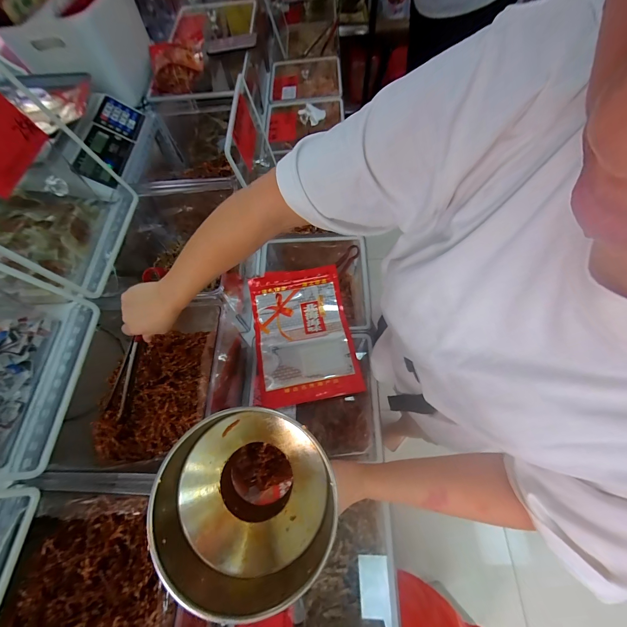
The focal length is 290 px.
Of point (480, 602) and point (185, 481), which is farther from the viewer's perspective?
point (480, 602)

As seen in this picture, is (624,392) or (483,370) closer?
(624,392)

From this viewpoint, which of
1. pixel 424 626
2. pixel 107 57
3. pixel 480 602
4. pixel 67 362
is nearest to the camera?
pixel 67 362

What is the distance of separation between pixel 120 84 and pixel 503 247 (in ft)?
4.014

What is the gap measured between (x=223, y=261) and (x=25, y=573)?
54.6 centimetres

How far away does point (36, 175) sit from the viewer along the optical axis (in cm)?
62.8

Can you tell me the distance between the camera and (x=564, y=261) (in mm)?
180

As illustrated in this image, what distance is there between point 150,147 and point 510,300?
95.4 cm

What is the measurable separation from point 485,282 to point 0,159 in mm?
669

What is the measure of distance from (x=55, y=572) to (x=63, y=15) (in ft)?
3.688

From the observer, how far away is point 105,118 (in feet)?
2.367

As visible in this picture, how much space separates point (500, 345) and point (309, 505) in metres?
0.240

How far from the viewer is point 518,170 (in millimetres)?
188

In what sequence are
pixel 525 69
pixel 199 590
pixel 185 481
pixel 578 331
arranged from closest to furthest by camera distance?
pixel 525 69
pixel 578 331
pixel 199 590
pixel 185 481

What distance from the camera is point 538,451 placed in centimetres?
23.2

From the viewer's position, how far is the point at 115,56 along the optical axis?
83.4 centimetres

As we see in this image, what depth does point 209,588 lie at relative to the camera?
24.4cm

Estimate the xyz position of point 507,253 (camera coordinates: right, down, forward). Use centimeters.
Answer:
(13.9, -4.3, 20.5)

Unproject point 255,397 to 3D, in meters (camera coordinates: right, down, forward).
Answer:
(-0.133, 0.194, 0.659)

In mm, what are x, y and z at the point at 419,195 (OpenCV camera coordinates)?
(93, -103, 250)

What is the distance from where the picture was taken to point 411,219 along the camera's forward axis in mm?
283

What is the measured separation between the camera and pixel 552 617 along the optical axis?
0.964 meters
